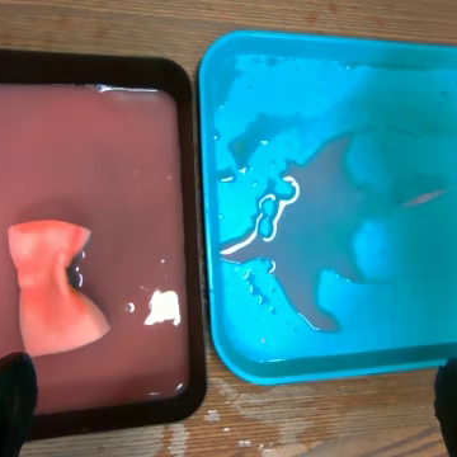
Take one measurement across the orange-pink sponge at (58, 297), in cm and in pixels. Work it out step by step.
Actual size ≈ 9.2 cm
Opposite edges: (43, 220), (69, 349)
Apparent size = √((69 - 43)² + (349 - 220)²) = 132 px
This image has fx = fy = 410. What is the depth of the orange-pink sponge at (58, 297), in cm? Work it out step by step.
Distance from the camera = focal length · actual size / apparent size = 410 · 9.2 / 132 = 28.6 cm
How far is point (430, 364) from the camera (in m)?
0.360
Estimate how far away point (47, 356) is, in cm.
30.4
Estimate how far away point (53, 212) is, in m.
0.319
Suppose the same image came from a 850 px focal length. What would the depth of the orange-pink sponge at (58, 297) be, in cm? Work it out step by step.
Distance from the camera = focal length · actual size / apparent size = 850 · 9.2 / 132 = 59.2 cm
